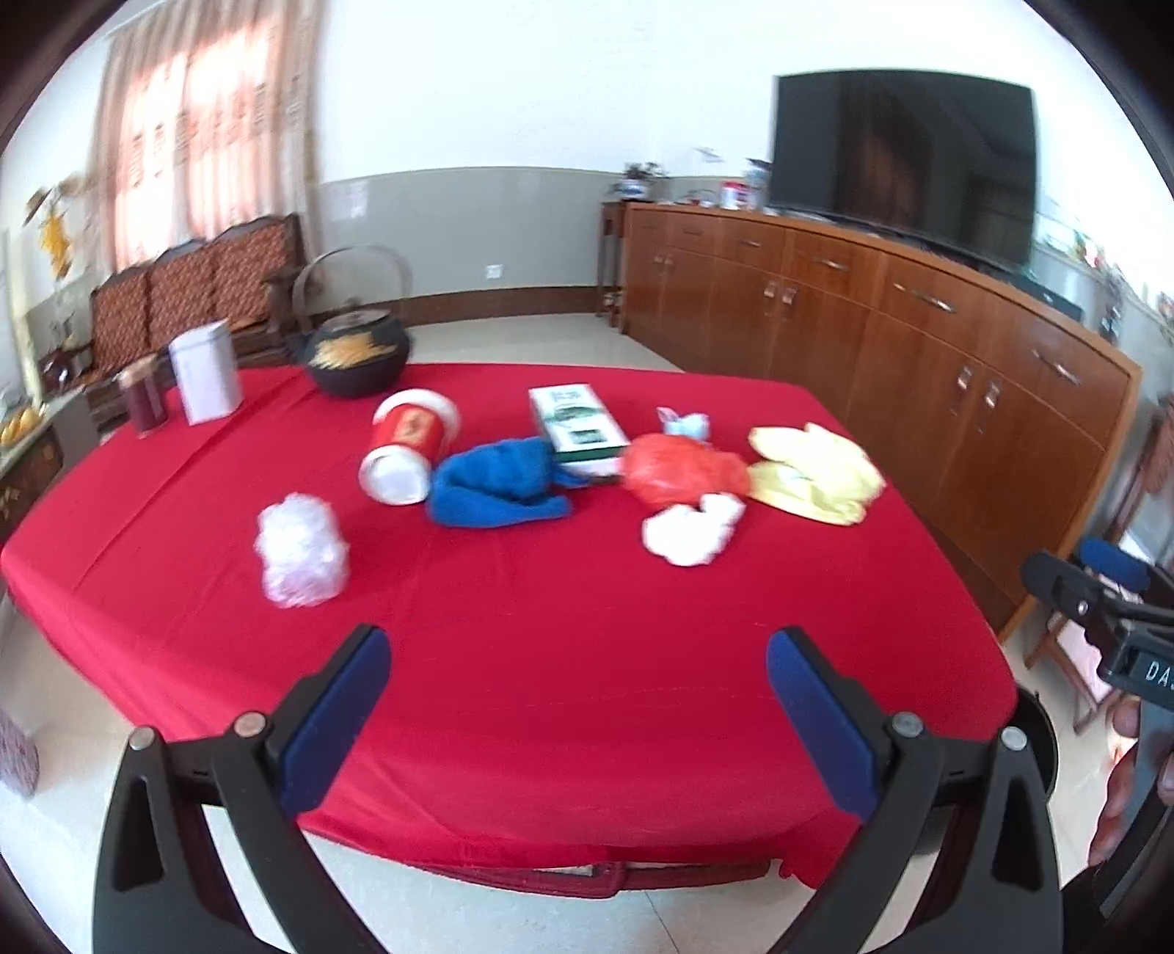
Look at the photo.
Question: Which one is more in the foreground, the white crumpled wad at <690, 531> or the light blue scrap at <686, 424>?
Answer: The white crumpled wad

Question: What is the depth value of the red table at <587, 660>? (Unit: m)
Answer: 0.232 meters

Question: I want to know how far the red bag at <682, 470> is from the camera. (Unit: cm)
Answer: 30.6 centimeters

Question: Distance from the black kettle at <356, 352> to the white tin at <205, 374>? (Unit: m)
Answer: 0.239 meters

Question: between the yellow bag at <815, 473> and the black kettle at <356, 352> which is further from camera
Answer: The black kettle

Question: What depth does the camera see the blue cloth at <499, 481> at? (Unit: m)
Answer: 0.316 meters

